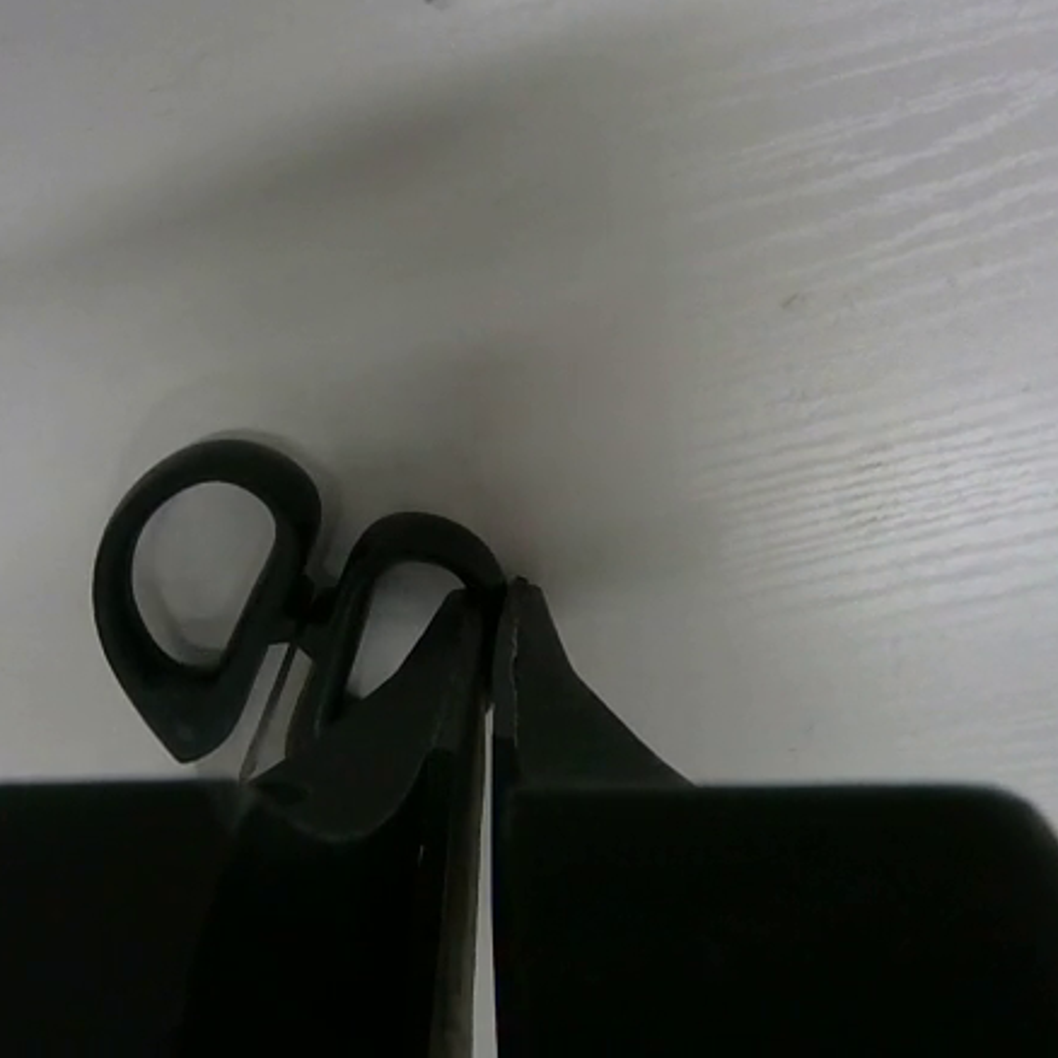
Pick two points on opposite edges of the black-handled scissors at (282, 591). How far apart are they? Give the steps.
Physical size ~ 4.5 cm
Opposite edges: (172, 455), (349, 675)
Size in pixels = sqrt((349 - 172)**2 + (675 - 455)**2) = 282 px
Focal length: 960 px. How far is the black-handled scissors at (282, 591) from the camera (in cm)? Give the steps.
Depth = focal length * physical size / size in pixels = 960 * 4.5 / 282 = 15.3 cm
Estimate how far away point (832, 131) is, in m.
0.122
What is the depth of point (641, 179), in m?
0.127
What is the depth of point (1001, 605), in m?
0.149
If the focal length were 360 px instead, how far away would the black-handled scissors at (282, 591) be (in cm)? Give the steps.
Depth = focal length * physical size / size in pixels = 360 * 4.5 / 282 = 5.7 cm
